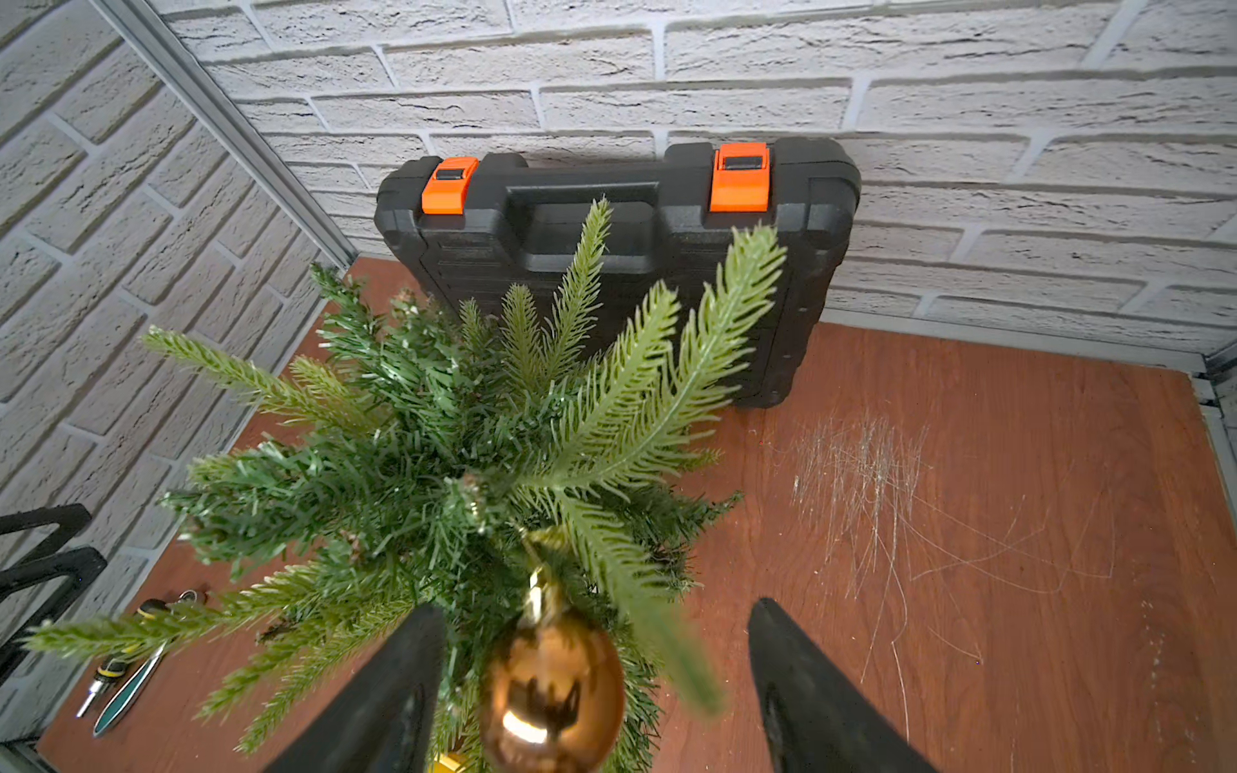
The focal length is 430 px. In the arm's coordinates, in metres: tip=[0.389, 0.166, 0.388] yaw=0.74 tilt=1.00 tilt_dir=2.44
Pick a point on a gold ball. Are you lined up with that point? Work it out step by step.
Gold ball: pixel (551, 683)
Spot straight below the gripper: (627, 633)
Gap right in the picture ≈ -0.019 m
Gap up in the picture ≈ -0.011 m
Picture right, in the arm's axes = (cos(yaw), sin(yaw)) = (cos(0.74), sin(0.74)) = (0.738, 0.674)
Picture up, in the arm's axes = (-sin(yaw), cos(yaw)) = (-0.674, 0.738)
Move = gap right × picture right + gap up × picture up = -0.019 × (0.738, 0.674) + (-0.011) × (-0.674, 0.738) = (-0.007, -0.021) m
Goal = tip + move = (0.389, 0.166) + (-0.007, -0.021) = (0.382, 0.145) m
Distance to move = √((-0.007)² + (-0.021)²) = 0.022 m
Lined up (within 0.02 m)? 0.022 ≥ 0.02, so no
